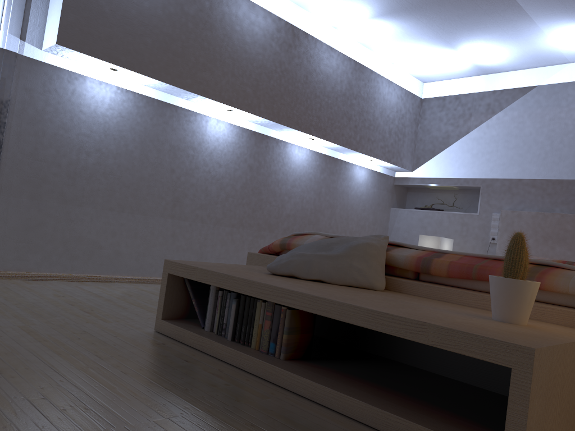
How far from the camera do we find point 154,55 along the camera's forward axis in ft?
10.7

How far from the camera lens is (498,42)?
14.2 ft

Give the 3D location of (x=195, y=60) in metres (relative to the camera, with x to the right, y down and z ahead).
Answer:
(-0.64, -1.08, 3.47)

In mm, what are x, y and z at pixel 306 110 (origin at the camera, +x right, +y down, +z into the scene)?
(162, -901, 4282)

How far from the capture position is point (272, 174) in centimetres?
436

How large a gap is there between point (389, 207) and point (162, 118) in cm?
301

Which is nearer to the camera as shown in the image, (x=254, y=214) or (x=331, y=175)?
(x=254, y=214)

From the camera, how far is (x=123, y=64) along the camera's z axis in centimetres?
310

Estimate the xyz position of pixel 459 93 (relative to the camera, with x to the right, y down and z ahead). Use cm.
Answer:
(182, -129, 527)

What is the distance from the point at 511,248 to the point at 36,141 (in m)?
2.70

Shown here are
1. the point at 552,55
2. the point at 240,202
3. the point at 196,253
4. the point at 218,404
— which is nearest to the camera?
the point at 218,404

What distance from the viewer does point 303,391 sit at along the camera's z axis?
1.49 metres

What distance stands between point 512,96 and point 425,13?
4.90 ft

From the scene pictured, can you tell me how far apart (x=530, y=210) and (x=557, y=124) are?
32.1 inches

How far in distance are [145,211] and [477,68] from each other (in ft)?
11.6

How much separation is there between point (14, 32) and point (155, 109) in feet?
3.17

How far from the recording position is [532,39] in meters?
4.16

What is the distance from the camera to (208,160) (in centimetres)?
387

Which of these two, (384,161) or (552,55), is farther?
(384,161)

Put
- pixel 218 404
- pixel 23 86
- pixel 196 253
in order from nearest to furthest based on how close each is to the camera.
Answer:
1. pixel 218 404
2. pixel 23 86
3. pixel 196 253

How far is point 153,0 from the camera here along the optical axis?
3219 mm

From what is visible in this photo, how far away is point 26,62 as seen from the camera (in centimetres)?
292

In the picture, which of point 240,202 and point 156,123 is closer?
point 156,123
